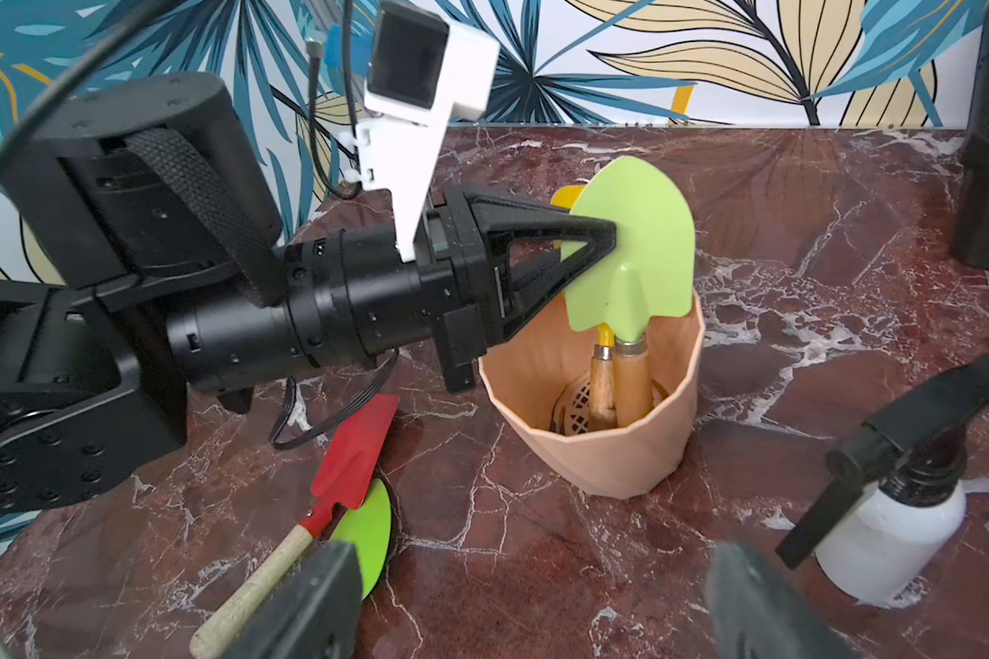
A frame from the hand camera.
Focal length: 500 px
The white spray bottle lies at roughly 0.218 meters from the camera.
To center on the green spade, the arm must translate right.
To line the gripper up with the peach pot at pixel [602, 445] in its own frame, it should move 0.035 meters to the right and 0.101 meters down.
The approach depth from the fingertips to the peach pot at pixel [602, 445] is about 0.137 meters.
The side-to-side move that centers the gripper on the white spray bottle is 0.155 meters to the right.
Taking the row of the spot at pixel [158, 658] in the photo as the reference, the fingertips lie above it.
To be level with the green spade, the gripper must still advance 0.219 meters.
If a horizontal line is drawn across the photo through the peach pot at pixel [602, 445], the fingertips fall below it.
